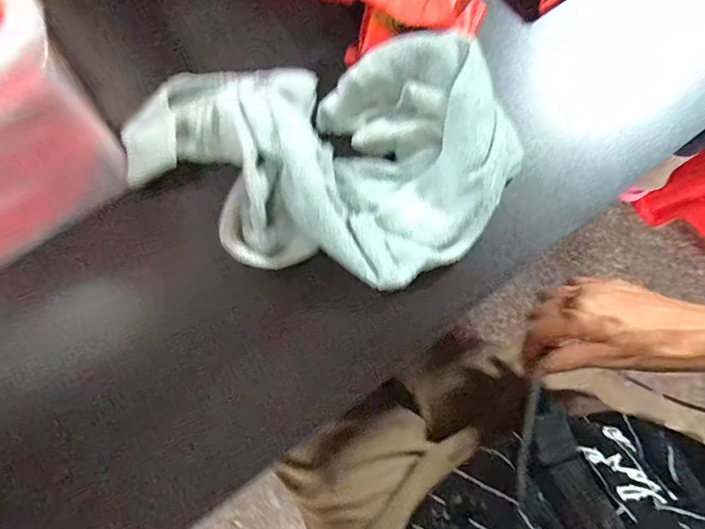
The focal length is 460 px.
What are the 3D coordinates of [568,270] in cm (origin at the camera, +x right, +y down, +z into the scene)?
(48.2, 1.2, 103.6)

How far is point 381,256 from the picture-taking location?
0.27 meters

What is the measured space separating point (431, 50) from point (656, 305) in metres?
0.24

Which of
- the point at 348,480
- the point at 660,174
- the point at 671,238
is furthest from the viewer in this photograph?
the point at 671,238

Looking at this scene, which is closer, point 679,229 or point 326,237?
point 326,237

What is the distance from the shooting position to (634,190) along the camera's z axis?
3.360ft

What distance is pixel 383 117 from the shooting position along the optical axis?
285 mm

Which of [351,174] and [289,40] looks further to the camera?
[289,40]

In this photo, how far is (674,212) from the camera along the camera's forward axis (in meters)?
0.97

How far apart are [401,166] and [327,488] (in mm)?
288

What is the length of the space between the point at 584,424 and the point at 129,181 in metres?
0.36

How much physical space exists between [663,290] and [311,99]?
104.0 centimetres

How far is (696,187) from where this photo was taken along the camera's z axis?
89.9 centimetres

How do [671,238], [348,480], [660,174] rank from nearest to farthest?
[348,480] < [660,174] < [671,238]

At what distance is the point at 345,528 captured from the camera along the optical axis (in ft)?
1.32

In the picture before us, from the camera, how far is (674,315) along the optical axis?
32.0 cm

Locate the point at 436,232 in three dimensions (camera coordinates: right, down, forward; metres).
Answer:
(0.049, -0.019, 0.271)

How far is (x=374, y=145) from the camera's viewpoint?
28.7 centimetres

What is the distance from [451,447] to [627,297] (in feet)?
0.62

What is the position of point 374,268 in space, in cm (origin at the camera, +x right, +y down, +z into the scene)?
(1.3, 0.2, 26.5)

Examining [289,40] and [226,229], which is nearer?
[226,229]

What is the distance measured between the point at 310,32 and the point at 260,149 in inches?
6.17

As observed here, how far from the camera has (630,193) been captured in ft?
3.38
